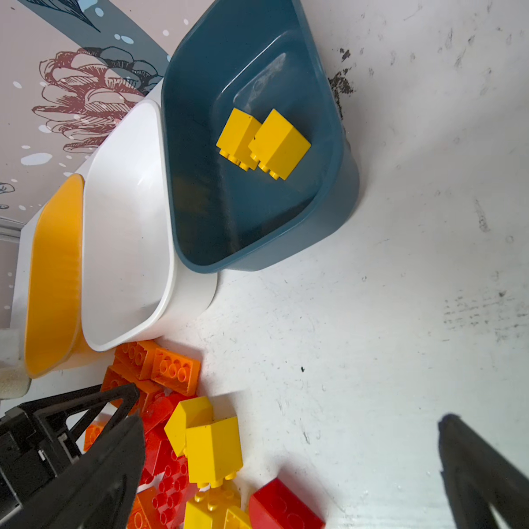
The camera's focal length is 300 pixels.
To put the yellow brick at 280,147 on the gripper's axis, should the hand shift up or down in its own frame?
up
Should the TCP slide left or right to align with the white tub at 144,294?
left
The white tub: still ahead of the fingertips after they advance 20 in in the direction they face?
nope
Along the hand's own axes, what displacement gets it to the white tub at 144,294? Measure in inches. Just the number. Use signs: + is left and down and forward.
7.2, 4.7, 10.1
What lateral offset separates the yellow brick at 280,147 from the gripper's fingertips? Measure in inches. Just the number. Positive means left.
0.3
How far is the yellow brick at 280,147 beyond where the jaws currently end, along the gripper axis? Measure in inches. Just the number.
8.0
